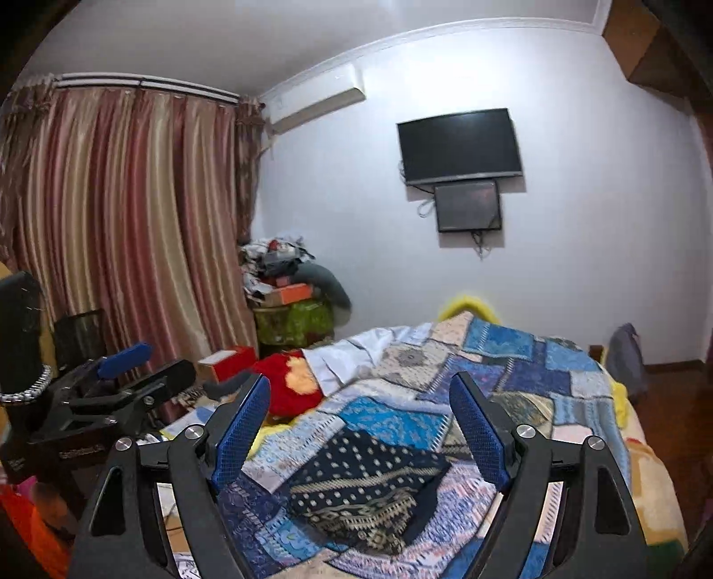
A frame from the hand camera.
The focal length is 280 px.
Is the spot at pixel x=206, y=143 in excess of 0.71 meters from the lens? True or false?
True.
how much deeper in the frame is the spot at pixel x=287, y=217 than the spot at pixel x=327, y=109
About 0.42 meters.
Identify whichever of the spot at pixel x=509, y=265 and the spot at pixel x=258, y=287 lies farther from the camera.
The spot at pixel x=258, y=287.
